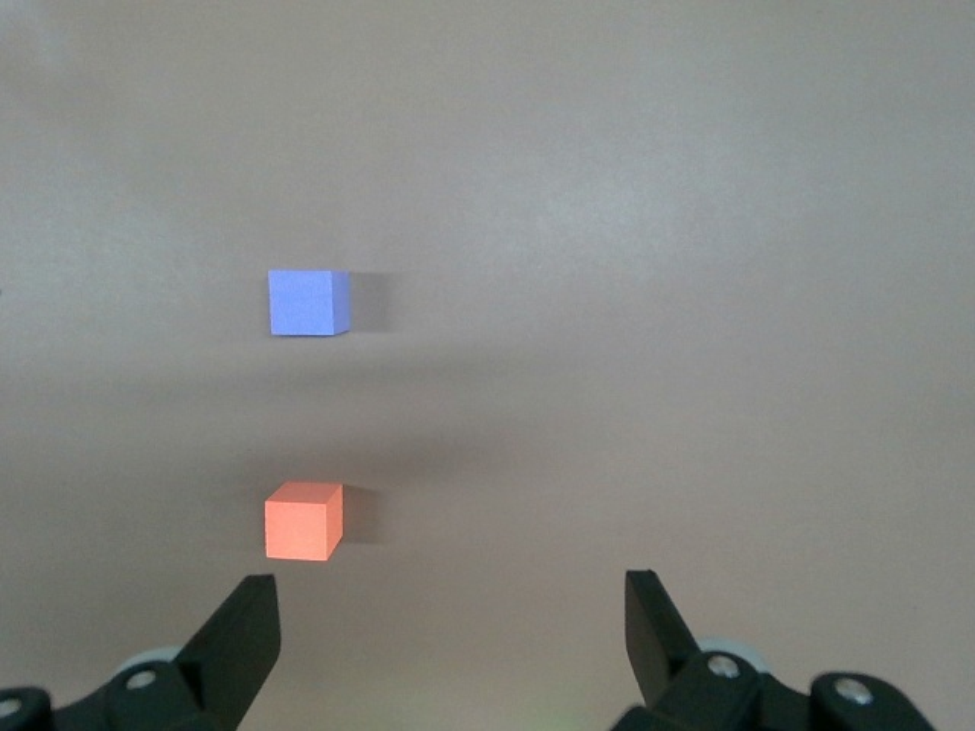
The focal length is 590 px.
Looking at the purple block at [308, 302], how wide is it?
A) 22 mm
B) 40 mm
C) 135 mm
D) 74 mm
Answer: D)
What's the camera's distance to the orange block at [305, 521]?
A) 161 mm
B) 306 mm
C) 84 mm
D) 584 mm
Answer: D)
Give me the depth of the purple block at [308, 302].
A) 830 mm
B) 547 mm
Answer: B)
